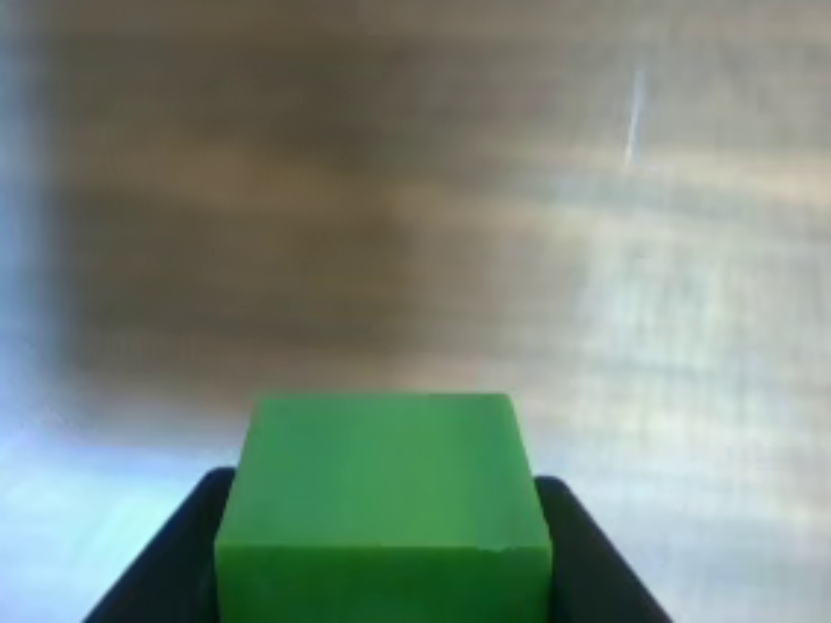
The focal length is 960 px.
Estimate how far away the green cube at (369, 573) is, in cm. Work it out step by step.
Physical size ≈ 2.7 cm
Edge pixels: (218, 573), (550, 573)
Size in the image = 550 − 218 = 332 px
Distance from the camera = focal length × physical size / size in the image = 960 × 2.7 / 332 = 7.8 cm
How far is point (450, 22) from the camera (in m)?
0.124
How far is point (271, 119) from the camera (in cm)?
12.4
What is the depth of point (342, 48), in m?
0.123
